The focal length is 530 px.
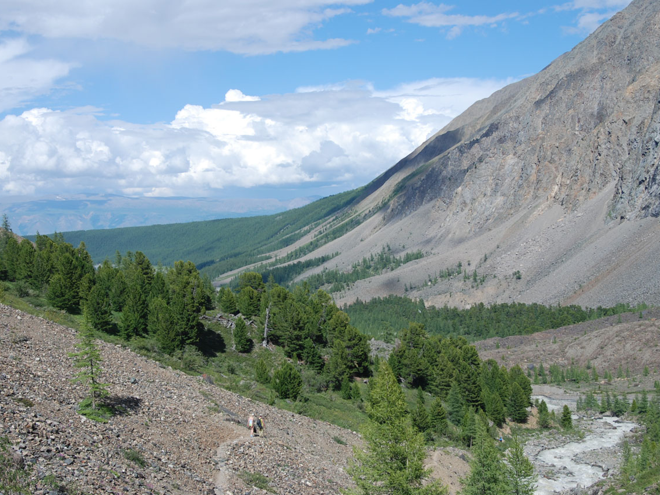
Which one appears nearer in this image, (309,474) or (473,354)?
(309,474)

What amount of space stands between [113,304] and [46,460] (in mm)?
44270

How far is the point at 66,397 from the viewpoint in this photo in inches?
1016

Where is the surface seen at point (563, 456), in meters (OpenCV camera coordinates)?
(24.75, 22.21, 56.44)

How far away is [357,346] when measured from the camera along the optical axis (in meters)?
64.1

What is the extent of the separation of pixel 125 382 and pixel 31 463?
44.6ft

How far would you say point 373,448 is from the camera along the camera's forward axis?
76.1 ft

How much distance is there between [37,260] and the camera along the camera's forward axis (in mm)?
59580

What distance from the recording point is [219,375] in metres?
46.1

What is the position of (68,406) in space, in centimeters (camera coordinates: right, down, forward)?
(-1215, 742, 2487)

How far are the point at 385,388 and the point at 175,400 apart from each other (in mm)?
13688

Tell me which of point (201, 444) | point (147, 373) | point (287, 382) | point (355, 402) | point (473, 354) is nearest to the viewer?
point (201, 444)

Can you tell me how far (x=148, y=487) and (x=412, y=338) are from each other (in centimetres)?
5926

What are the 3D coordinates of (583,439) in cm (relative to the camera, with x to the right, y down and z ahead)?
(2957, 2248, 6197)

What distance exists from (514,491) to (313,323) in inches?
1656

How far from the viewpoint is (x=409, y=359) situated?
2691 inches

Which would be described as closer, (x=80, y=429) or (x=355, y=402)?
(x=80, y=429)

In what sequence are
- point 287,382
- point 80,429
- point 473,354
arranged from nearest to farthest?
point 80,429, point 287,382, point 473,354

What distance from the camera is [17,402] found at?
22656 mm

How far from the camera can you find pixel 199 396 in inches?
1330

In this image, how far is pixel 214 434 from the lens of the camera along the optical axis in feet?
94.5

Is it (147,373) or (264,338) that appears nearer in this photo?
(147,373)

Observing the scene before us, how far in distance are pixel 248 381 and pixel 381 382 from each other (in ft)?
80.1
